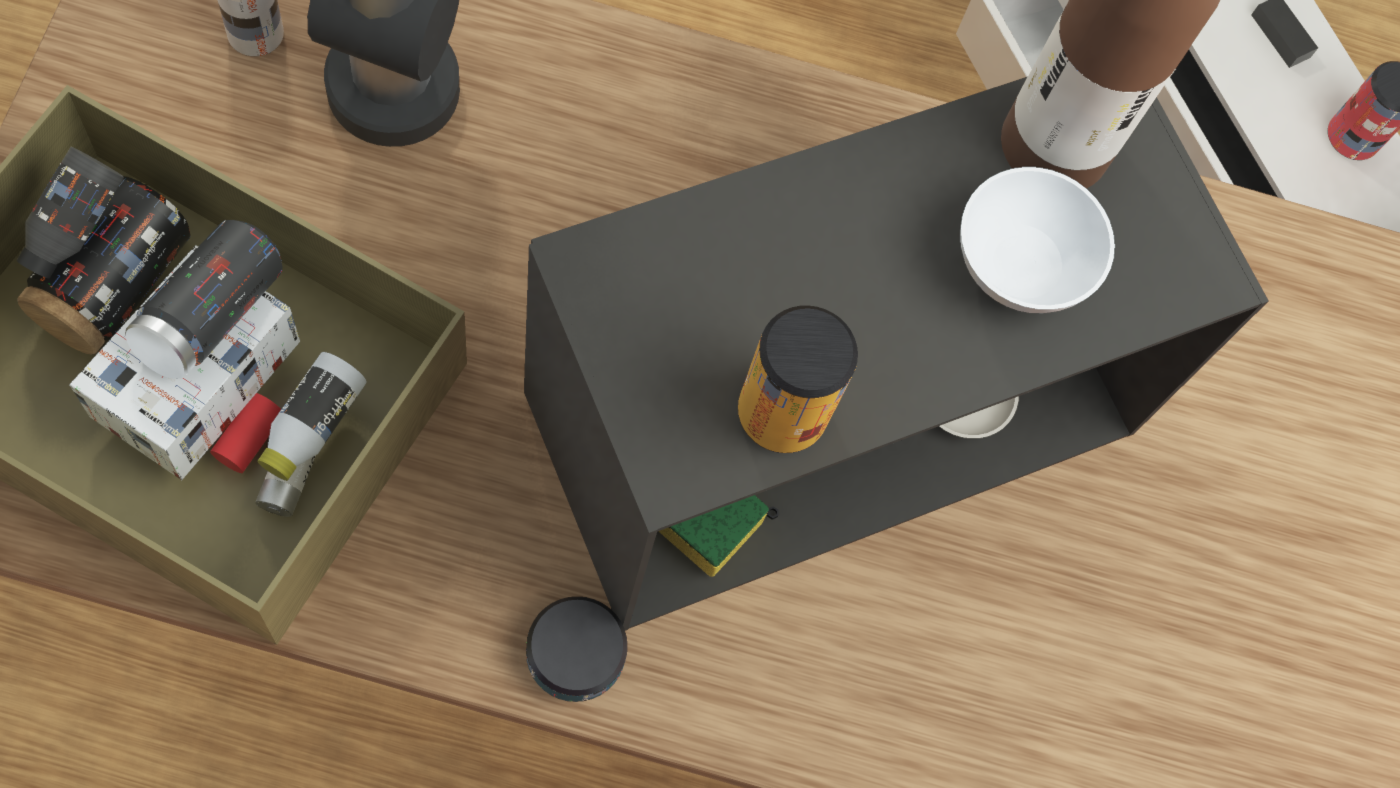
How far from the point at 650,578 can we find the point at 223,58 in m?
0.646

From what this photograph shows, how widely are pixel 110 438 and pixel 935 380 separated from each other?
2.384ft

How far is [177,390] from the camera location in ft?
4.793

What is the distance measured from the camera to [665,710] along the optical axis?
1.514m

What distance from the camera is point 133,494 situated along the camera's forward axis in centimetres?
152.8

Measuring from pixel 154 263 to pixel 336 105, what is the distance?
0.755ft

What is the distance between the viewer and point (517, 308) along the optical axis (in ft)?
5.343

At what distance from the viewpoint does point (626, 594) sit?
1.433 meters

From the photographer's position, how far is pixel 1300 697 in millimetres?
1577

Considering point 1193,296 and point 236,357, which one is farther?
point 236,357

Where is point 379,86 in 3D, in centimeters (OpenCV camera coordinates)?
(-29.2, -28.0, 161.8)

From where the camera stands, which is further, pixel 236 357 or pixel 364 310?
pixel 364 310

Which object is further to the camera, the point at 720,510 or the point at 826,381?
the point at 720,510

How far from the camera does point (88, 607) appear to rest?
2.387 m

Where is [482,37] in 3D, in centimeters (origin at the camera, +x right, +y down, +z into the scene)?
(-21.1, -34.6, 172.4)

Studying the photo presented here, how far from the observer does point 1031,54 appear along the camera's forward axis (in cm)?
239.1

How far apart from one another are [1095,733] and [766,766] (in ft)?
0.956
